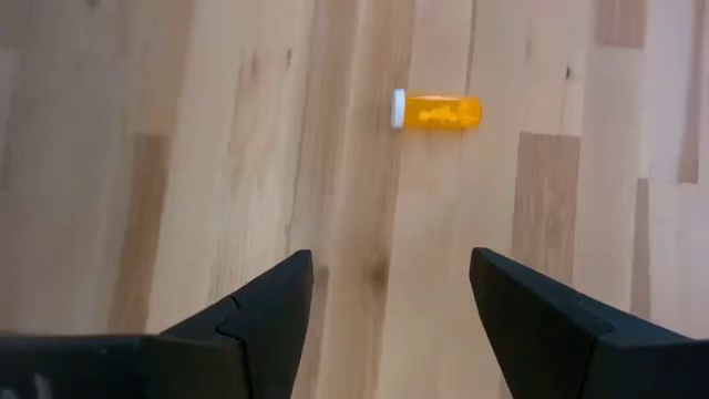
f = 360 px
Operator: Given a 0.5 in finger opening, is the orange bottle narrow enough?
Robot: no
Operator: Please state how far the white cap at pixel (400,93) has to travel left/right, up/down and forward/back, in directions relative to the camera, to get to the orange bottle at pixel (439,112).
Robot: right: 1.1 in / down: 0.5 in / forward: 0.0 in
